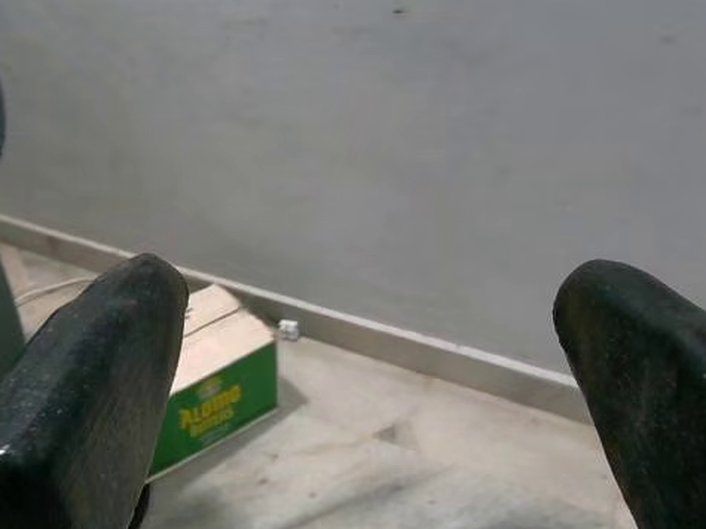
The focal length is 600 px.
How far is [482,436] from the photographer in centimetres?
106.9

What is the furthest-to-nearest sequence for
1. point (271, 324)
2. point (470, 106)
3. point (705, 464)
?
point (271, 324), point (470, 106), point (705, 464)

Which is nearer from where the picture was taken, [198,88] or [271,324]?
[198,88]

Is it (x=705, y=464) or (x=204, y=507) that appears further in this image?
(x=204, y=507)

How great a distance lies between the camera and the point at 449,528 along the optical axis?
940mm

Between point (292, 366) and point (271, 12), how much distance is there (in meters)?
0.65

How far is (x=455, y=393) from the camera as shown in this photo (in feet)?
3.75

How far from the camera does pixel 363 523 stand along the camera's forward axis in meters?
0.94

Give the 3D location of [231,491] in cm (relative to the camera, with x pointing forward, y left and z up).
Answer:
(97.9, 20.0, -37.1)

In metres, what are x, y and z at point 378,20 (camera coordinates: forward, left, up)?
(0.860, -0.036, 0.351)

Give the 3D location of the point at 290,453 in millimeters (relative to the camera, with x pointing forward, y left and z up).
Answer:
(1036, 108, -327)

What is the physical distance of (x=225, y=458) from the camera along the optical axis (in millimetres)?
1026

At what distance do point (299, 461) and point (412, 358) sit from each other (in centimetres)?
29.3

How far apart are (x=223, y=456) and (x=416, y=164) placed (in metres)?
0.59

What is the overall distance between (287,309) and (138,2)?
628mm

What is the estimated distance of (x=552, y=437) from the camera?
1.07m

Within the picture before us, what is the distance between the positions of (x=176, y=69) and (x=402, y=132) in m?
0.41

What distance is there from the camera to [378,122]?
0.94 metres

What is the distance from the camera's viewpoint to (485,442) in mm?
1061

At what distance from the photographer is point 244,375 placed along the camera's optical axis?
3.264 ft

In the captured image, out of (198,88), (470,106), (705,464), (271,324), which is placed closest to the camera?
(705,464)

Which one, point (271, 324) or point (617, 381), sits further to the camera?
point (271, 324)

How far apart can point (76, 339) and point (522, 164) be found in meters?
0.88
